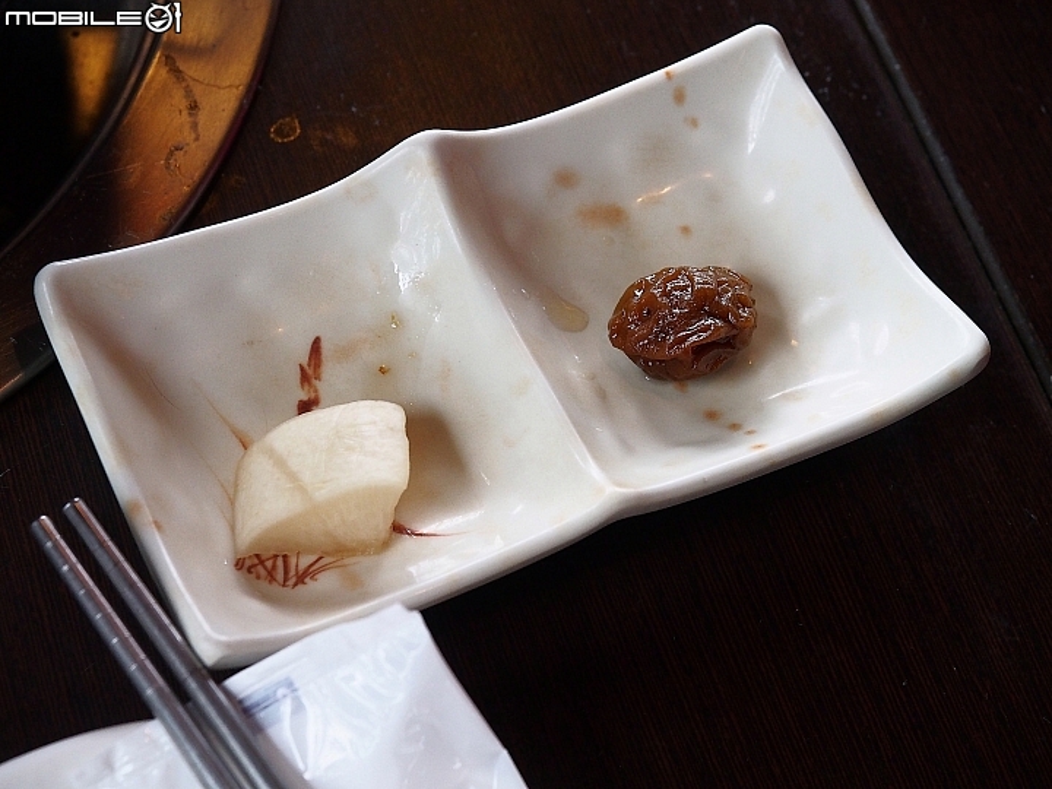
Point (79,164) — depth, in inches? approx. 10.1 inches
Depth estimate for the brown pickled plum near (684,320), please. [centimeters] approx. 23.6 centimeters
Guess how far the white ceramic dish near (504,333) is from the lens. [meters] approx. 0.232 meters
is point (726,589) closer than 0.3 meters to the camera yep
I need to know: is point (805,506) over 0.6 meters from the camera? nope
